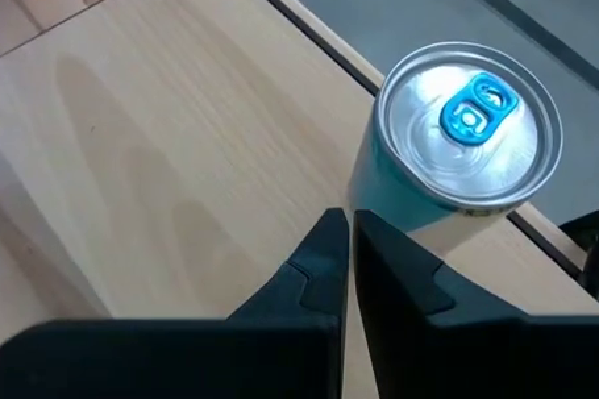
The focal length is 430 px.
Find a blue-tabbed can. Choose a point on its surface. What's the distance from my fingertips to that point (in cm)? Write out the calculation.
Where the fingertips would meet: pixel (359, 233), depth ≈ 10.9 cm
Blue-tabbed can: pixel (462, 145), depth ≈ 11.5 cm
Ahead = object depth − fingertip depth = 11.5 − 10.9 = 0.6 cm
Right of the fingertips ≈ 2.8 cm
Down from the fingertips ≈ -2.3 cm
Total distance = √(ahead² + right² + down²) = √(0.6² + 2.8² + (-2.3)²) = 3.7 cm
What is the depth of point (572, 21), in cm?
145.0
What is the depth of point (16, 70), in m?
0.275
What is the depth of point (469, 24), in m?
1.431
